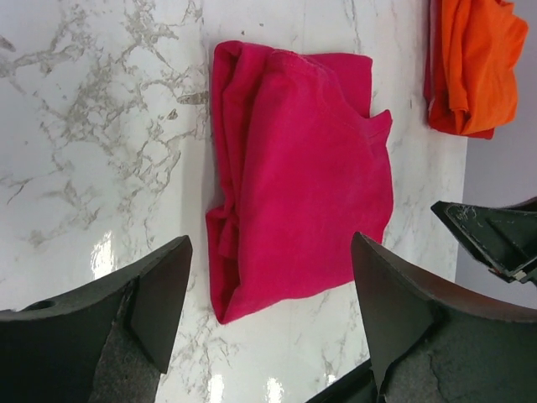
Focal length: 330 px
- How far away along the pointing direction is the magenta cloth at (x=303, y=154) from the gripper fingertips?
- 116 millimetres.
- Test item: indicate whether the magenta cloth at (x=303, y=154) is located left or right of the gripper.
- Right.
